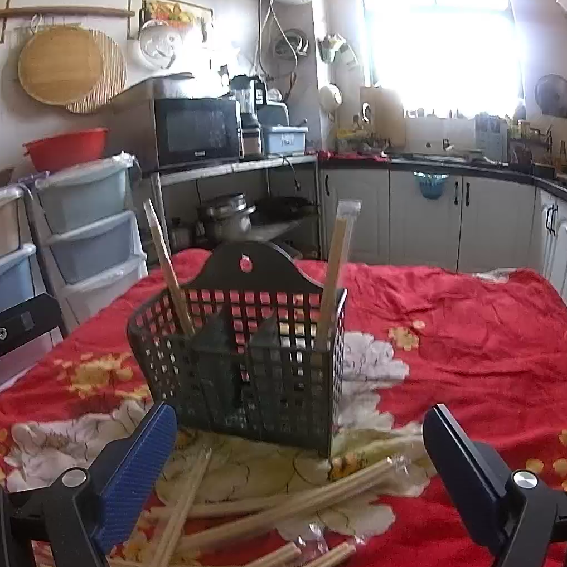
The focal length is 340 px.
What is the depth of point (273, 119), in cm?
171.2
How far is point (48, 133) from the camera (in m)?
0.860
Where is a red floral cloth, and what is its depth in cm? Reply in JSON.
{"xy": [499, 351], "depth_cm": 35.9}
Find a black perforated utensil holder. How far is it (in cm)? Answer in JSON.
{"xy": [248, 377], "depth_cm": 26.2}
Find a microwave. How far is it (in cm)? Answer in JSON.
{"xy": [168, 132], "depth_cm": 98.1}
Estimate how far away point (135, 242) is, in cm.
103.9
